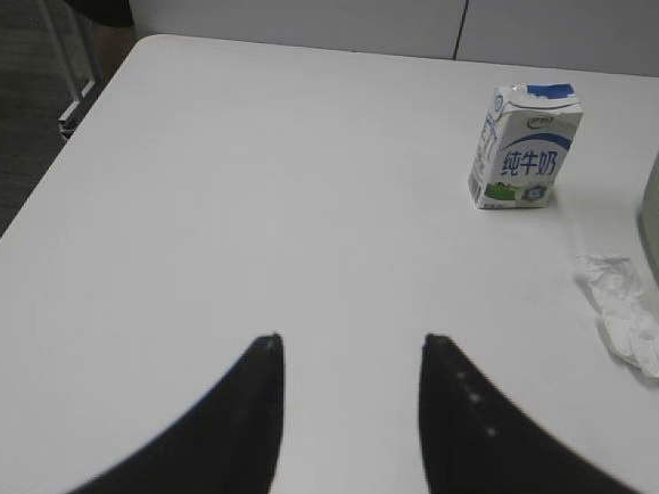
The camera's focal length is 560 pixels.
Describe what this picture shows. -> A small milk carton and a crumpled white tissue sit on a white table, with part of a green object at the right edge and two dark gripper fingers at the bottom.
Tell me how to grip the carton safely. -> Gently by its sides, without squeezing.
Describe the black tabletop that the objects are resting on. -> The tabletop is actually white, with a plain, smooth-looking surface.
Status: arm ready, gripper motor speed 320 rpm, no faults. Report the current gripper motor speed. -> The gripper motor speed is 320 rpm.
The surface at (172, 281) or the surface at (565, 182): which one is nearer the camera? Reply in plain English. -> Of the surface at (565, 182) and the surface at (172, 281), the one nearer the lens is the surface at (172, 281).
